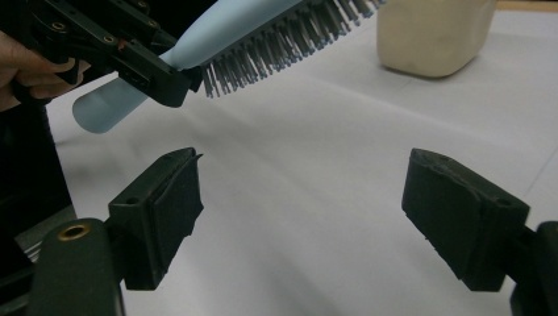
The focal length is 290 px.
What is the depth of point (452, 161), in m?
0.09
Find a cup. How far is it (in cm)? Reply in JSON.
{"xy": [432, 33], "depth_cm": 23.6}
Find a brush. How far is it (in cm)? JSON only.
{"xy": [263, 30], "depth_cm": 15.1}
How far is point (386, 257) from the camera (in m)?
0.15
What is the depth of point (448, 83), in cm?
25.8
